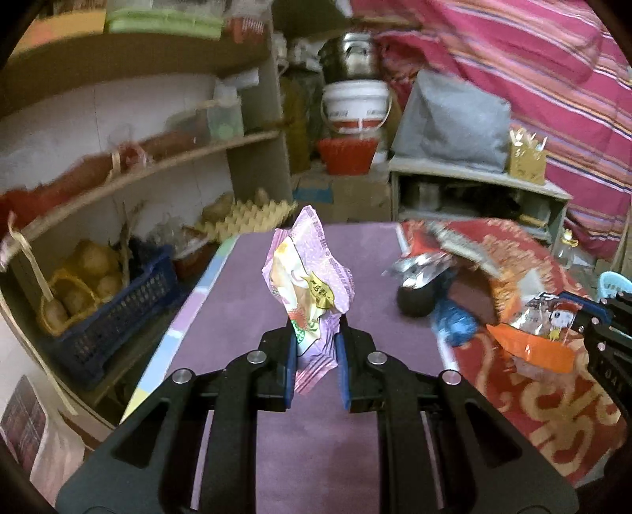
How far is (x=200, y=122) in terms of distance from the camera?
1.718 ft

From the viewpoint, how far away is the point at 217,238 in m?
0.670

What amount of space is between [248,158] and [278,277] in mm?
833

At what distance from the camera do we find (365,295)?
1.094 ft

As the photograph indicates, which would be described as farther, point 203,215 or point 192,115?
point 203,215

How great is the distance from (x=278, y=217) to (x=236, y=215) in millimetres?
158

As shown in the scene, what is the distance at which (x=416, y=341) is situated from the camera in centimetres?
25.3

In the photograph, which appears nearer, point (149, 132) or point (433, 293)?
point (433, 293)

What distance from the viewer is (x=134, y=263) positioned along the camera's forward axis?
505 mm

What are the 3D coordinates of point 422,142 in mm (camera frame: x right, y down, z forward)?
(435, -450, 863)

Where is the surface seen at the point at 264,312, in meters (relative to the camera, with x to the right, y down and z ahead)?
(-0.070, 0.084, 0.323)

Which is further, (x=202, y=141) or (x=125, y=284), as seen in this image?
(x=202, y=141)

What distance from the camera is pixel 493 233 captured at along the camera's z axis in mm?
434

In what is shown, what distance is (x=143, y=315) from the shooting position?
38.1 centimetres

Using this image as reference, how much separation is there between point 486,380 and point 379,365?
218 millimetres

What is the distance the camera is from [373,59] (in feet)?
2.477

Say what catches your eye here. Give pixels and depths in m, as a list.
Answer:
- purple-and-red tabletop [245, 284]: 0.382 m

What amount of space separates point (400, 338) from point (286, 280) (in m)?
0.205
